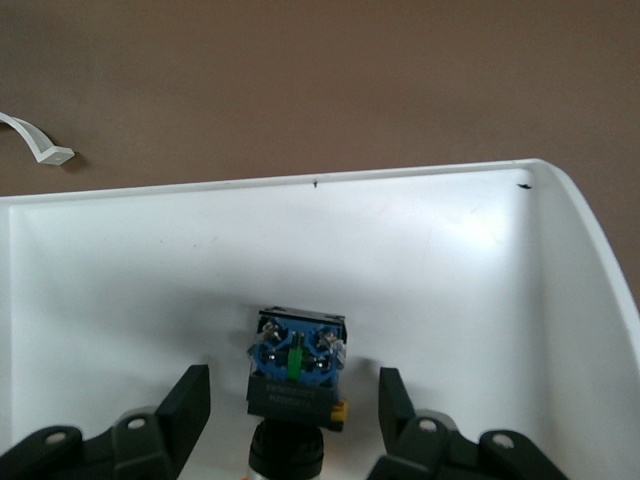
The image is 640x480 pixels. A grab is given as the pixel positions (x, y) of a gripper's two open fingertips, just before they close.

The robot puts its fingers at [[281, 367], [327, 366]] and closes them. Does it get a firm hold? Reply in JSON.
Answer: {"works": false, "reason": "too_narrow"}

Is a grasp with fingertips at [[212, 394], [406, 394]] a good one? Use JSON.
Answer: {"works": true}

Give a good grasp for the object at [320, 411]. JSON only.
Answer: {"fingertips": [[237, 348], [372, 361]]}

